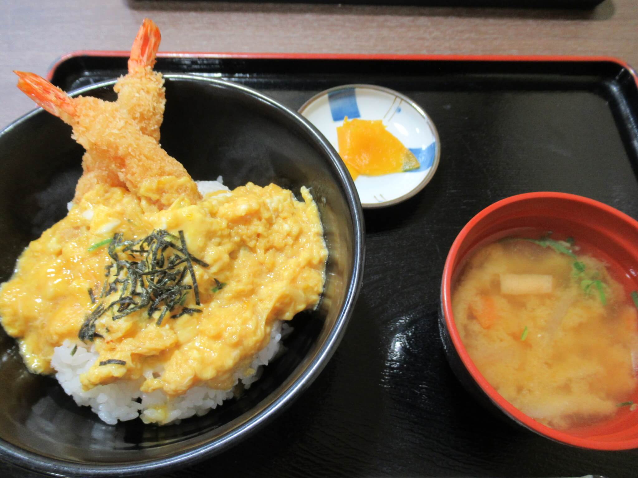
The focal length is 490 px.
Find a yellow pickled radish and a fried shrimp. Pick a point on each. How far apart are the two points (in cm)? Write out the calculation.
Yellow pickled radish: at (373, 149), depth ≈ 33.4 cm
Fried shrimp: at (115, 142), depth ≈ 24.2 cm
Difference in the image plane ≈ 13.7 cm
Depth difference = 33.4 - 24.2 = 9.2 cm
Straight-line distance = sqrt(difference in the image plane^2 + depth difference^2) = sqrt(13.7^2 + 9.2^2) = 16.5 cm
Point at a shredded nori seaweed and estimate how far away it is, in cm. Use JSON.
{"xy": [145, 279], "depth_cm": 21.9}
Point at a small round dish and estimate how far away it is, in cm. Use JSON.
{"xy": [395, 123], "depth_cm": 34.7}
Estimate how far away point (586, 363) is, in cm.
24.6
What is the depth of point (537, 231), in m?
0.28
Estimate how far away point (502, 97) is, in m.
0.36
